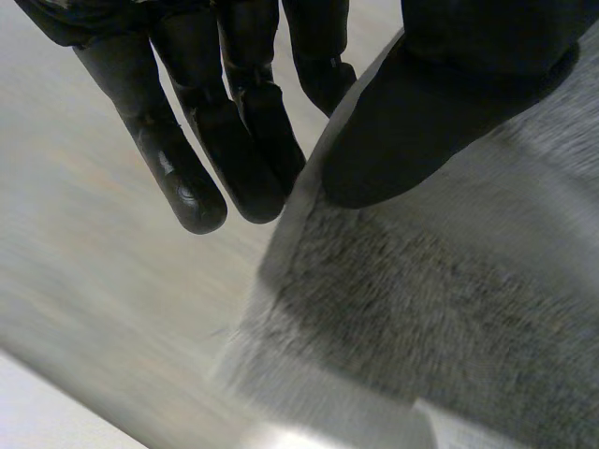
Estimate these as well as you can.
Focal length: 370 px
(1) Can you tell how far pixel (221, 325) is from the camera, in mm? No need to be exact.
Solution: 555 millimeters
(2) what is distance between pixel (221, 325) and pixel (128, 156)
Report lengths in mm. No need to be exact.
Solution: 279 millimeters
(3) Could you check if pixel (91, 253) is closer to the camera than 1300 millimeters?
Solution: Yes
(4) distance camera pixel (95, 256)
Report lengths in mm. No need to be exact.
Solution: 519 millimeters
